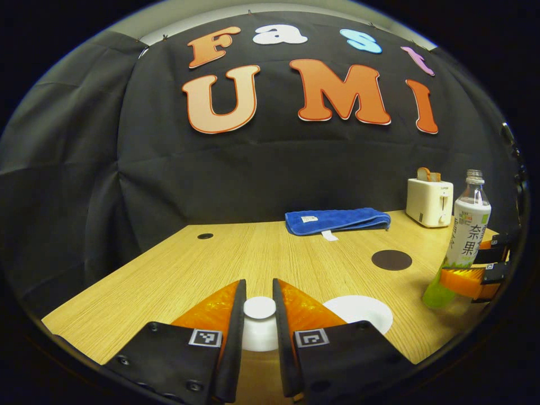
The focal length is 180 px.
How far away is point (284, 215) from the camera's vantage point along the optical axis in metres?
0.681

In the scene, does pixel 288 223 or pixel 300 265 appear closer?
pixel 300 265

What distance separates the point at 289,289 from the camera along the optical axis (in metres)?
0.125

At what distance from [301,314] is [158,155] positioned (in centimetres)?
72.4

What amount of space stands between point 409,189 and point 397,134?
236 millimetres

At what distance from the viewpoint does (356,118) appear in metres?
0.520

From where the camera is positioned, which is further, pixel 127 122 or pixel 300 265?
pixel 127 122

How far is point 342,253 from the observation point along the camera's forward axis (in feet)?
1.285

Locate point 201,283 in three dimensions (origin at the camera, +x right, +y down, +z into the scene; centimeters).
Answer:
(-12.8, 17.6, 29.2)

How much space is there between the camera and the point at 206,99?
54.6 cm

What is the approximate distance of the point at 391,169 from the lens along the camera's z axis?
0.563 metres

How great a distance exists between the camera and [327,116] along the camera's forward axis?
536 millimetres

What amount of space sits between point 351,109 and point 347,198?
36.8 cm

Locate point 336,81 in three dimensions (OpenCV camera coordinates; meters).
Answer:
(0.247, -0.487, 0.474)

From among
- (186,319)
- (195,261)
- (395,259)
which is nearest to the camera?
(186,319)

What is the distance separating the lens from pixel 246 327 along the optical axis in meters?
0.085

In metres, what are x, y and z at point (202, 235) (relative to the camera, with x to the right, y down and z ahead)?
(-0.233, 0.132, 0.581)

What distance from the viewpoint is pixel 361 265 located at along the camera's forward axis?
324 millimetres

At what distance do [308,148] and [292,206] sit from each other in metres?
0.243

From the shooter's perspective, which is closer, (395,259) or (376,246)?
(395,259)

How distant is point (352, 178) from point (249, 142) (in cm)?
39.9

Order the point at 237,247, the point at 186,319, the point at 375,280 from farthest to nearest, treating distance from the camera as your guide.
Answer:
the point at 237,247 → the point at 375,280 → the point at 186,319

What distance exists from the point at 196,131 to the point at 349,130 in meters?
0.551
